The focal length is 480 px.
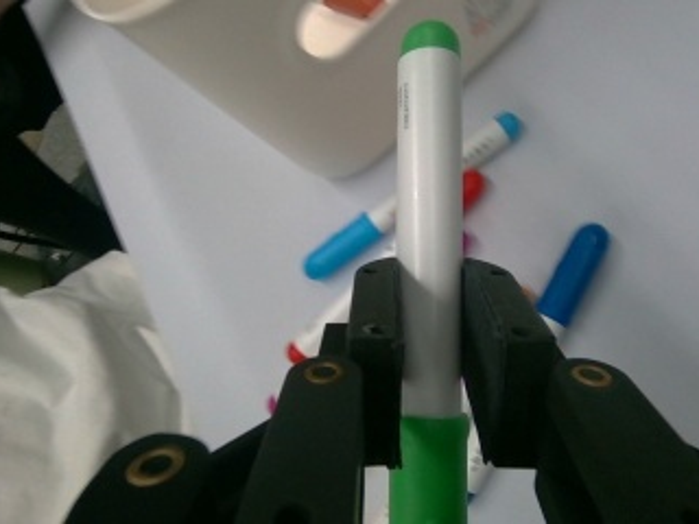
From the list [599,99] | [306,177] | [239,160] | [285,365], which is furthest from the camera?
[239,160]

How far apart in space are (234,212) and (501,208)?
0.169 m

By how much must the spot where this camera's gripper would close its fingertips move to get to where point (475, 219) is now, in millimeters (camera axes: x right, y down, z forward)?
(48, -28, 128)

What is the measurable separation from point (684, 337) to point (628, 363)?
2.5 cm

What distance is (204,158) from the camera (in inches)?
13.30

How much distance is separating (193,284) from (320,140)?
0.140 m

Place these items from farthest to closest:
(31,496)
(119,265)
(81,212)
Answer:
(81,212) → (119,265) → (31,496)

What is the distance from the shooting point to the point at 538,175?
0.230 metres

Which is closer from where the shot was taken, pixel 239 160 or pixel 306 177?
pixel 306 177

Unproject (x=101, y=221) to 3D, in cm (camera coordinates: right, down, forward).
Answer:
(-30.7, -5.0, 61.1)

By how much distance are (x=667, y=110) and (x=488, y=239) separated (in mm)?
101

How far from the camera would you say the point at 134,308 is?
17.70 inches

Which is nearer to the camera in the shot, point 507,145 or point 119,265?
point 507,145

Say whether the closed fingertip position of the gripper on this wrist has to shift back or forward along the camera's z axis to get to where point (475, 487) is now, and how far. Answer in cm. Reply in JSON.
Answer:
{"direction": "forward", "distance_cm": 9.1}

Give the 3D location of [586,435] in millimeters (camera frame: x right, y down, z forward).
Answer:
(28, 21, 55)

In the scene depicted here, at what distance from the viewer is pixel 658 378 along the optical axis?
0.187 m

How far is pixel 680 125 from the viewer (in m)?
0.205

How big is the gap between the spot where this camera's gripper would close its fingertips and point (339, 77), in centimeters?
12.3

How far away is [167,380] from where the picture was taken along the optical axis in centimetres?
39.9

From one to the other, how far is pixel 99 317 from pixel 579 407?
42.6 centimetres

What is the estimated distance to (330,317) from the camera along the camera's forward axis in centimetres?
24.8

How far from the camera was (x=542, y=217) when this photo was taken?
224mm

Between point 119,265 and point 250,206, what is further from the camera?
point 119,265

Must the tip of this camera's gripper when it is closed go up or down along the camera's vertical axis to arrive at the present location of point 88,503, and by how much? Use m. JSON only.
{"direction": "down", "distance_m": 0.019}

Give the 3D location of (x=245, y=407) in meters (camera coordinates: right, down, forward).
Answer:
(-0.058, 0.082, 0.273)

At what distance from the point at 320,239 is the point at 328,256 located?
24mm

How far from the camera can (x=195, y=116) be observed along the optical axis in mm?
353
